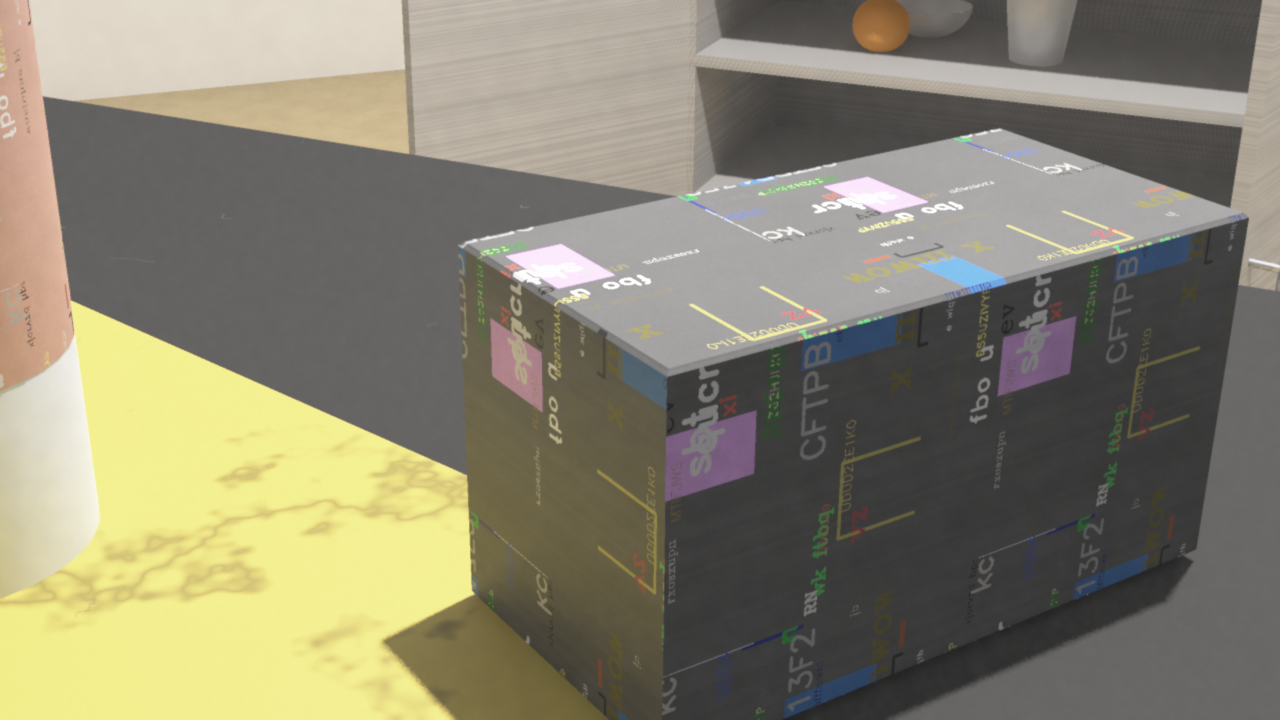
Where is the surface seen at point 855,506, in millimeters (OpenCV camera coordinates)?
(34, 23, 276)

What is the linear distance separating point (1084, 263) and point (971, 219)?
0.079ft

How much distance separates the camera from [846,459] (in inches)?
10.69

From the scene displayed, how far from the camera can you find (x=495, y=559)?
0.308 meters

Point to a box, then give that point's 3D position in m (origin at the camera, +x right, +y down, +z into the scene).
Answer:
[837, 417], at (0.030, 0.009, 0.267)

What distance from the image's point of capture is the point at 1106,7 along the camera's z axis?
2.028 m

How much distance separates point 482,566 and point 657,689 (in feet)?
0.186

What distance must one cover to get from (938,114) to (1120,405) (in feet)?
6.224

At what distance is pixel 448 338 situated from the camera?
0.432 metres

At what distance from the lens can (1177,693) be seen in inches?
11.66

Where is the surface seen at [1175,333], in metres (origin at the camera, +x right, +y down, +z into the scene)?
(0.095, -0.005, 0.308)

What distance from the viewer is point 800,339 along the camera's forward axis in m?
0.257

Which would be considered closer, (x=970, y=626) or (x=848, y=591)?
(x=848, y=591)

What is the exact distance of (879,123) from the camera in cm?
218.9

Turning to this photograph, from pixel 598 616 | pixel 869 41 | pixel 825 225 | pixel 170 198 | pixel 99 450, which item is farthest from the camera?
pixel 869 41

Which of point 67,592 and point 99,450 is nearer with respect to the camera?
point 67,592

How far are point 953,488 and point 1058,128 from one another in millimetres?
1896

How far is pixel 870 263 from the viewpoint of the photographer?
0.284 m
